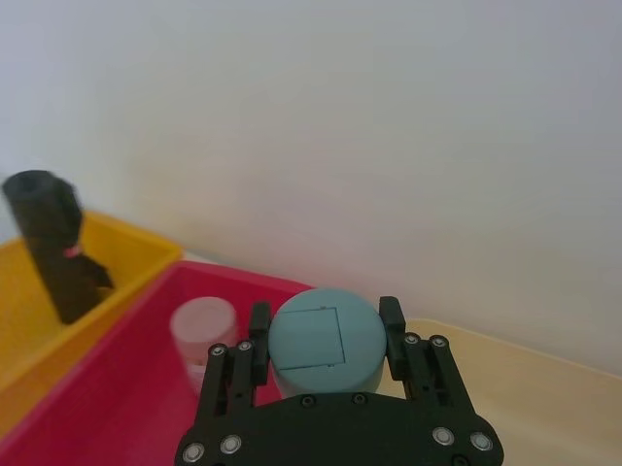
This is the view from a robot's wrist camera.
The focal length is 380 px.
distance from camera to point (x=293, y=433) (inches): 4.0
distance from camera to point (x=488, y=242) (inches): 12.7
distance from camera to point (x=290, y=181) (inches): 15.2
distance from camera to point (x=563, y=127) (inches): 10.0
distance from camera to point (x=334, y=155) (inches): 13.7
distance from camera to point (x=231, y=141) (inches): 15.5
